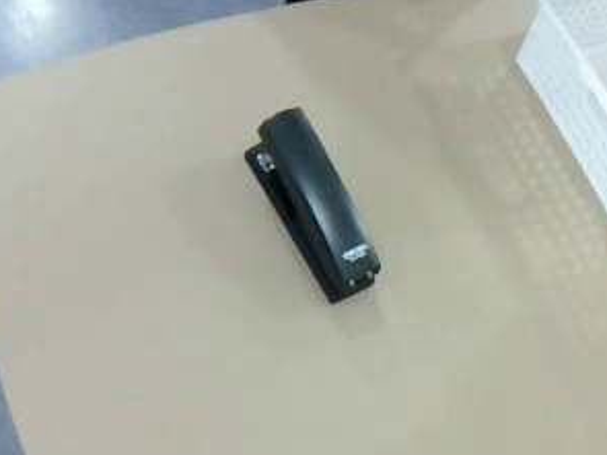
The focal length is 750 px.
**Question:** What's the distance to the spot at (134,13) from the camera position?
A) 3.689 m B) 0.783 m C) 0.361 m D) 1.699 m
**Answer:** D

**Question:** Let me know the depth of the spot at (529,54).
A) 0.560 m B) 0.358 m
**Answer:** A

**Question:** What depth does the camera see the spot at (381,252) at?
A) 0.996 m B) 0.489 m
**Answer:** B

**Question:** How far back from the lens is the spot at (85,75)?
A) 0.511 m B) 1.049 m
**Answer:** A

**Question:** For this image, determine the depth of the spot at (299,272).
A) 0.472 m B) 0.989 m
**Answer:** A

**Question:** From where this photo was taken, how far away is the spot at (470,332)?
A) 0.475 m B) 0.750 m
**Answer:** A

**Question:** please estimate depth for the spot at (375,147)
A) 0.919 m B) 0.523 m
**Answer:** B

